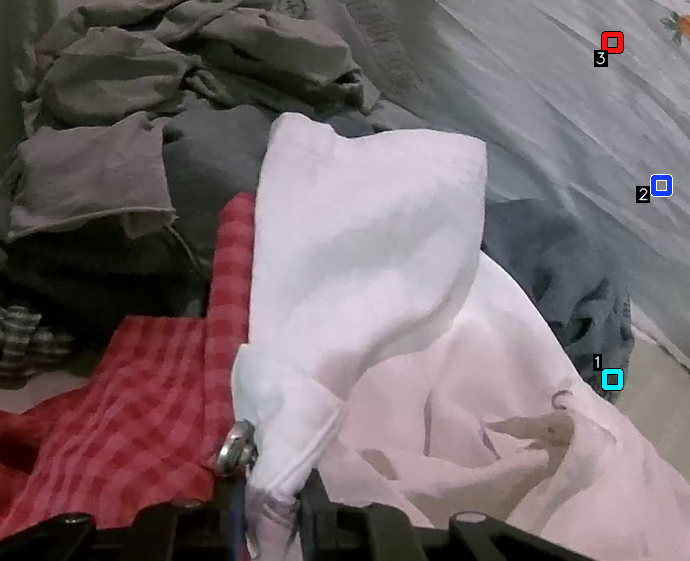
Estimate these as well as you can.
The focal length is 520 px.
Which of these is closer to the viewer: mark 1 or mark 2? Mark 1.
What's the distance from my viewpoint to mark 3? 0.433 m.
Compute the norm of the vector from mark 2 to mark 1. 0.217 m.
